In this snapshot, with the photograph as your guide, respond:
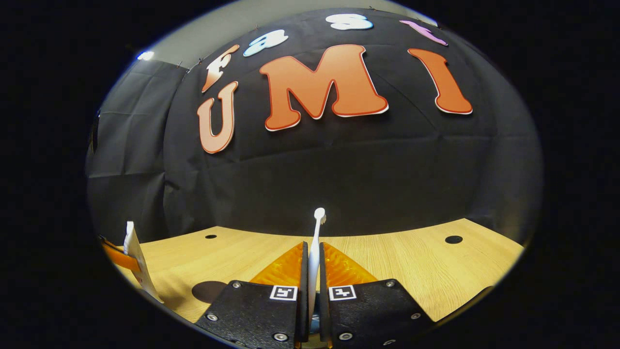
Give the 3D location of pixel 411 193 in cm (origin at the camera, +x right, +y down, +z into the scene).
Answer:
(27.3, 4.6, 35.8)

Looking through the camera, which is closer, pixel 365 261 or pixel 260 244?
pixel 365 261

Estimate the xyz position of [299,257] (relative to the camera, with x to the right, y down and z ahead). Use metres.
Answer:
(-0.010, 0.073, 0.112)

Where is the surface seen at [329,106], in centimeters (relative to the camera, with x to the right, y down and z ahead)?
(4.5, -21.5, 36.5)

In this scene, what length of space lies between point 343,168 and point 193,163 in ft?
2.15

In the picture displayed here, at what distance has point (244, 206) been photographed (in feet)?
1.75

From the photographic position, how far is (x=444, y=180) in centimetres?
31.7

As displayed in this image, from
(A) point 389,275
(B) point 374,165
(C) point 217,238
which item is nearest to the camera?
(A) point 389,275

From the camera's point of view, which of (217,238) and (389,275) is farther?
(217,238)

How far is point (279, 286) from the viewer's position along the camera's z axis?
0.07 m

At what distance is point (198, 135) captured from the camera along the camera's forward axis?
0.53 meters

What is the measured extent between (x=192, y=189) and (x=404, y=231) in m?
0.88

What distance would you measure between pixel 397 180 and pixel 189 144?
0.84 m

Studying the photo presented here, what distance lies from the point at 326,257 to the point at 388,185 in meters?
0.33

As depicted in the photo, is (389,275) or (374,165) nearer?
(389,275)

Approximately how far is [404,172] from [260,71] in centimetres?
57.1

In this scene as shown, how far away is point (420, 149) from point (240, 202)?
61.3cm

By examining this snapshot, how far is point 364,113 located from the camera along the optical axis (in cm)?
34.3

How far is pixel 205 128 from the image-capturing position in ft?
1.68

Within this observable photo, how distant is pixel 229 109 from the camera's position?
1.498ft

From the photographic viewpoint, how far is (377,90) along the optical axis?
1.035 ft

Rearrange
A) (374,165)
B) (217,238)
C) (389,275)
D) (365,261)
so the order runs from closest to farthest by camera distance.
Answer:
(389,275) < (365,261) < (374,165) < (217,238)

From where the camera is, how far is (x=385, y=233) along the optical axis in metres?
0.41
